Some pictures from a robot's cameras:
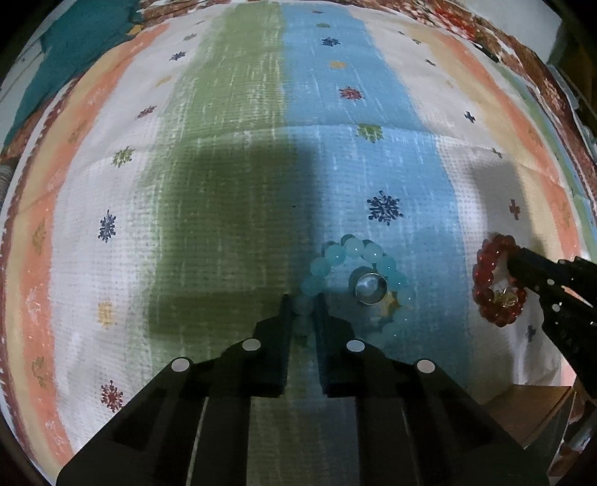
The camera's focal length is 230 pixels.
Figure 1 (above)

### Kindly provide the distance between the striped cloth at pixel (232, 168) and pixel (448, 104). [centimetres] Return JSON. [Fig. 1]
{"result_cm": 22.6}

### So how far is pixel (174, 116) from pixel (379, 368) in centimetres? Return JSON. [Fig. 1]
{"result_cm": 21.1}

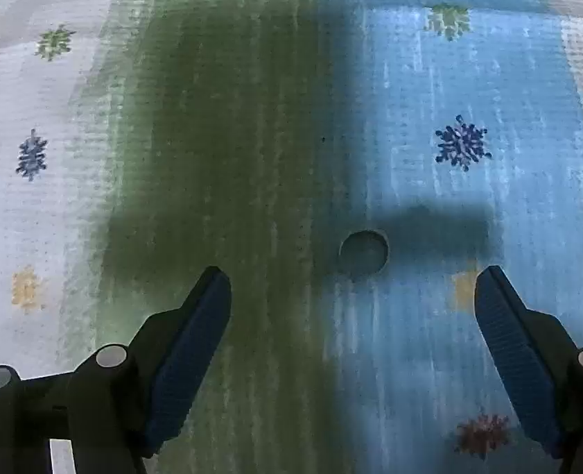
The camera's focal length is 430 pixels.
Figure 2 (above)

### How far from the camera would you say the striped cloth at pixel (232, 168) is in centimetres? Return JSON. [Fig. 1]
{"result_cm": 13.4}

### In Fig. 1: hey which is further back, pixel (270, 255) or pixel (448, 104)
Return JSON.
{"result": "pixel (448, 104)"}

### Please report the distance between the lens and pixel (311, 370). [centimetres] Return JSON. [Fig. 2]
{"result_cm": 14.8}

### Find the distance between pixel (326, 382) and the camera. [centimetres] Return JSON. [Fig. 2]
{"result_cm": 14.7}

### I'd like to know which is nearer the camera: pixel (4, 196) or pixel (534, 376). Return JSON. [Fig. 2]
{"result": "pixel (534, 376)"}

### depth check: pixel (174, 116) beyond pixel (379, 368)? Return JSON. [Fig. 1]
{"result": true}

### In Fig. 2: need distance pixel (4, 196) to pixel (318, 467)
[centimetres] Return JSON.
{"result_cm": 17.3}

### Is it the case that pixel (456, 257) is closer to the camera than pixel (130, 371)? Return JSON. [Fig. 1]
{"result": false}

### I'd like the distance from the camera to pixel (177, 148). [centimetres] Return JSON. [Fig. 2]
{"result_cm": 16.3}

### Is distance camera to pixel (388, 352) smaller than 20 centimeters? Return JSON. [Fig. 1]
{"result": true}

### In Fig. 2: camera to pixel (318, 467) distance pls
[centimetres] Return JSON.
{"result_cm": 14.1}

